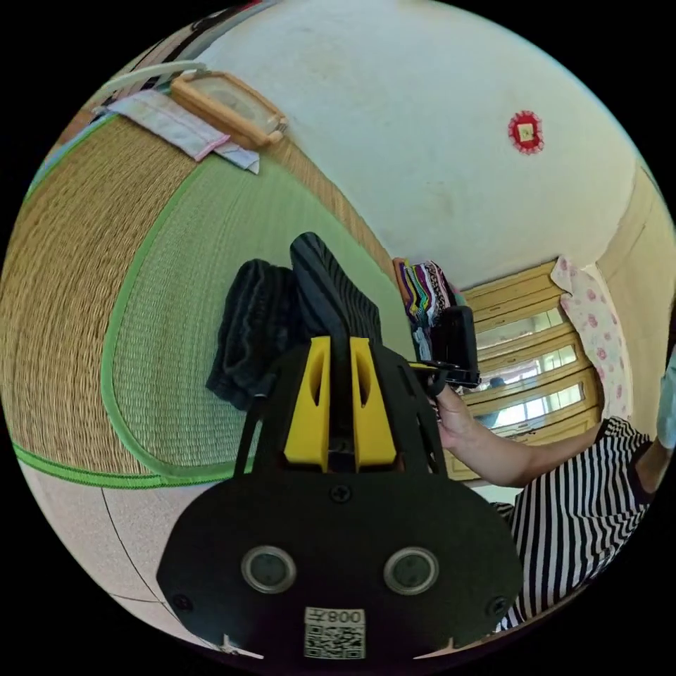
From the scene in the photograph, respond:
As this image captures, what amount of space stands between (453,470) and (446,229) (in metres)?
2.22

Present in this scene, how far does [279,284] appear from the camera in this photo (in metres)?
0.25

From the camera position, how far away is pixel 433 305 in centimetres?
119.5

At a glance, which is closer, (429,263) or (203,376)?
(203,376)

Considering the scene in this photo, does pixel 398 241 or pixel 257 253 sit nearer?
pixel 257 253

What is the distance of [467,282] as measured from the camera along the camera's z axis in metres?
1.69

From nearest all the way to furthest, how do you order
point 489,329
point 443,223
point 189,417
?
point 189,417 < point 443,223 < point 489,329

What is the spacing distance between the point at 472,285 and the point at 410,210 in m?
1.26

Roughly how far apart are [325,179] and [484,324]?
6.093ft

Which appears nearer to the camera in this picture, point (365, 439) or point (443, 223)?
point (365, 439)

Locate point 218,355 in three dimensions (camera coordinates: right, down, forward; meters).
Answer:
(-0.138, 0.011, 0.198)

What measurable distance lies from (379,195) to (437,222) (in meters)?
0.44

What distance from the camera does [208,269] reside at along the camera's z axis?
0.758ft

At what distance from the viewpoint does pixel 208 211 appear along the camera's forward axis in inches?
9.32

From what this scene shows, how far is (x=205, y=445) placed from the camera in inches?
6.83

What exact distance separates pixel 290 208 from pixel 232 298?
36.2 centimetres

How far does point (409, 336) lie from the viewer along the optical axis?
116.3 centimetres

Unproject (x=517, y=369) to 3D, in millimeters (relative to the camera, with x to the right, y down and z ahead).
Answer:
(1688, 229, 1433)

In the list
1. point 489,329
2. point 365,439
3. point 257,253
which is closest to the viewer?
point 365,439

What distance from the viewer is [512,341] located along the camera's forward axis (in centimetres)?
148.6

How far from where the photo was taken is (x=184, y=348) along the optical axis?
186 millimetres

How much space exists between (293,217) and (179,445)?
20.79 inches

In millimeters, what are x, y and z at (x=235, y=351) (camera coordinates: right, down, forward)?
(-115, 6, 198)
